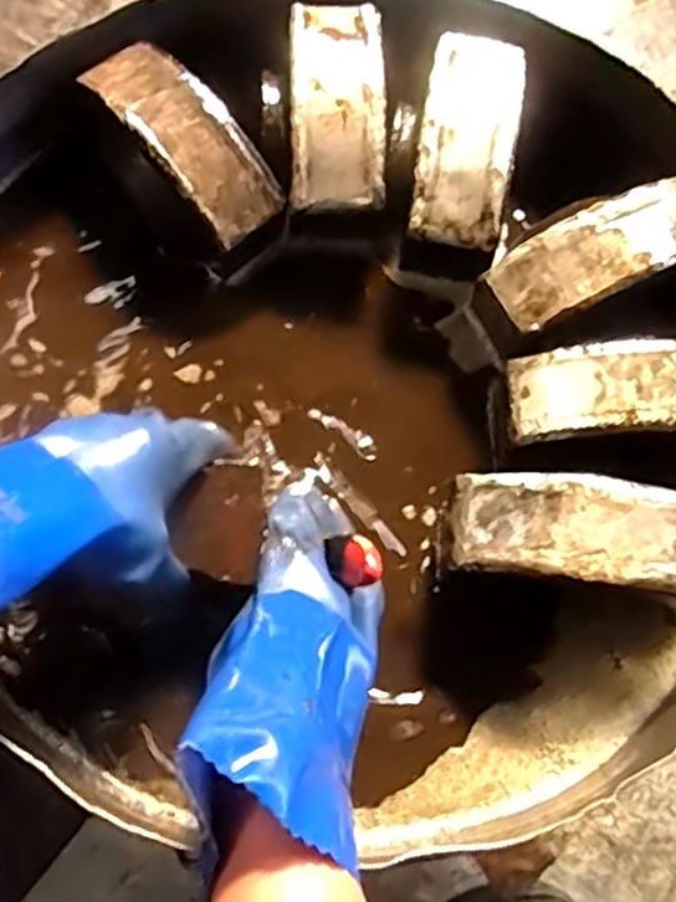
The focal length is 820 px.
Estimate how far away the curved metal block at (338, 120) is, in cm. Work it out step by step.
Endpoints: (338, 5), (338, 211)
Actual span ≈ 13.5 cm
Span in the image = 211 − 5 = 206 px
Depth = focal length × actual span / span in the image = 820 × 13.5 / 206 = 53.7 cm
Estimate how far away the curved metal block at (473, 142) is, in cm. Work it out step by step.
Endpoints: (485, 36), (449, 245)
Actual span ≈ 13.7 cm
Span in the image = √((485 − 449)² + (245 − 36)²) = 212 px
Depth = focal length × actual span / span in the image = 820 × 13.7 / 212 = 53.0 cm
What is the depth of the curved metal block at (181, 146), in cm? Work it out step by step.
Endpoints: (118, 52), (266, 224)
Actual span ≈ 14.6 cm
Span in the image = √((266 − 118)² + (224 − 52)²) = 227 px
Depth = focal length × actual span / span in the image = 820 × 14.6 / 227 = 52.7 cm
